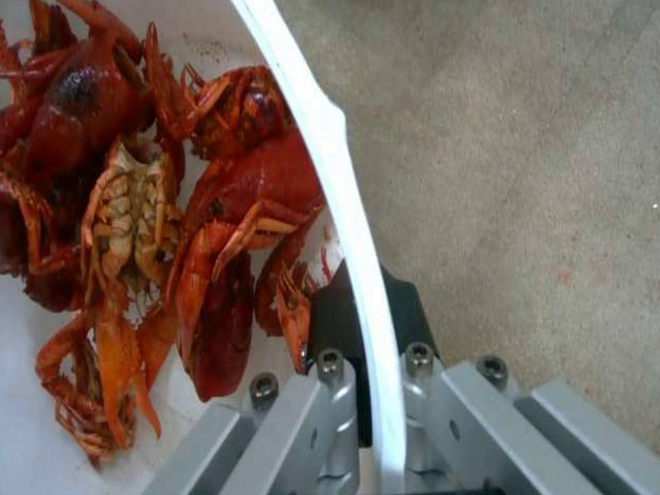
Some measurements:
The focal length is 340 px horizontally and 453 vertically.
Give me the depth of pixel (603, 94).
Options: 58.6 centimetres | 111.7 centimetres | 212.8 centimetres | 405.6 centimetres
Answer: 58.6 centimetres
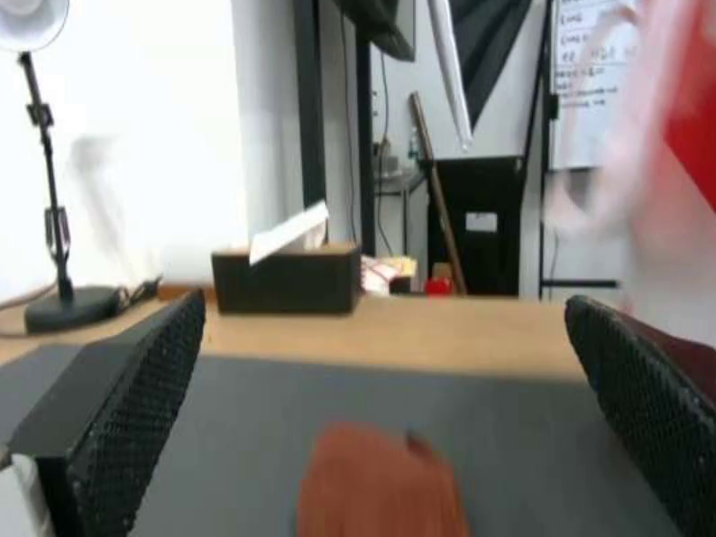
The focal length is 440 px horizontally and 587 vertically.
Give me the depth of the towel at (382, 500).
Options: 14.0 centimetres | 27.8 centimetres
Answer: 27.8 centimetres
